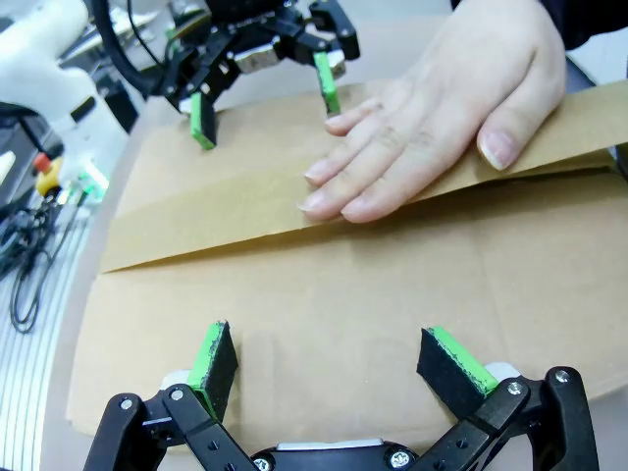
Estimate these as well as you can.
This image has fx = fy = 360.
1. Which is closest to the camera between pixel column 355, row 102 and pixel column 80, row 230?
pixel column 355, row 102
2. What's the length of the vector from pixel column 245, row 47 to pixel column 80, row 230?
approximately 535 millimetres
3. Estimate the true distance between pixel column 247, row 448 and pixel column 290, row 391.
approximately 31 millimetres
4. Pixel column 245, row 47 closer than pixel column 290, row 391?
no
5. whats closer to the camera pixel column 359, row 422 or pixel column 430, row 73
pixel column 359, row 422
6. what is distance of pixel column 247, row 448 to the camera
approximately 127 millimetres
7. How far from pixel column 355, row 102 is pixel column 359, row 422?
approximately 204 millimetres
